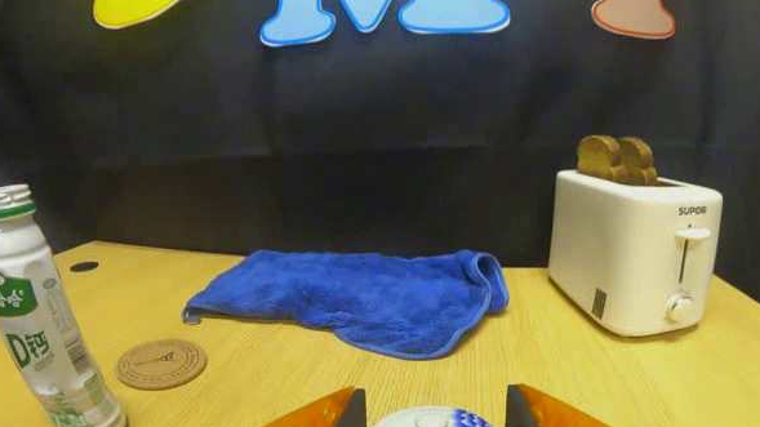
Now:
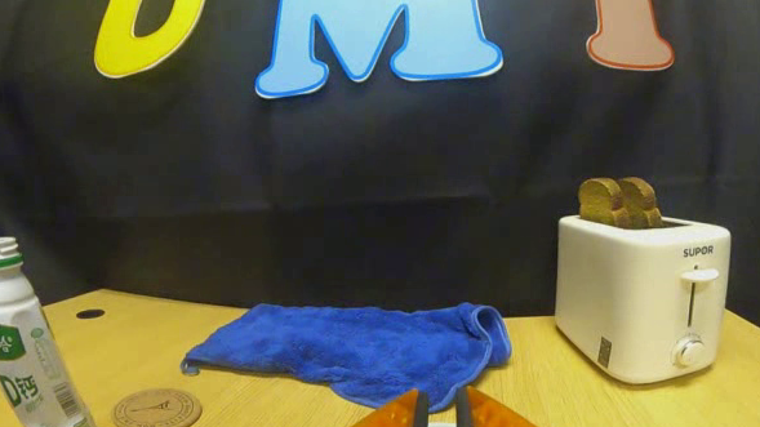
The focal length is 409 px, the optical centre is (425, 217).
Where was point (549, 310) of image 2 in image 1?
[542, 262]
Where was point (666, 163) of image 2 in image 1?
[661, 128]
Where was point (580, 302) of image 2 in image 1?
[574, 254]
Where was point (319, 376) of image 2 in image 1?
[323, 321]
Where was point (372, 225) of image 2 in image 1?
[372, 174]
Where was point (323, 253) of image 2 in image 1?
[322, 201]
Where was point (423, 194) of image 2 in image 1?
[425, 145]
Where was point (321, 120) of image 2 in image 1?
[326, 69]
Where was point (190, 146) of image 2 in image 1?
[191, 95]
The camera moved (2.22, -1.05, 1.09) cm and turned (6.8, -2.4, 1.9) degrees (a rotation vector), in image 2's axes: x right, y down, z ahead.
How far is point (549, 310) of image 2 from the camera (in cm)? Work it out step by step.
In image 1: (542, 262)
Lens distortion: too large to triangulate
Depth by eye: about 56.5 cm
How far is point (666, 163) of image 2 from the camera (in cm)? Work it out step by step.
In image 1: (661, 128)
Lens distortion: too large to triangulate
Depth by eye: about 54.7 cm
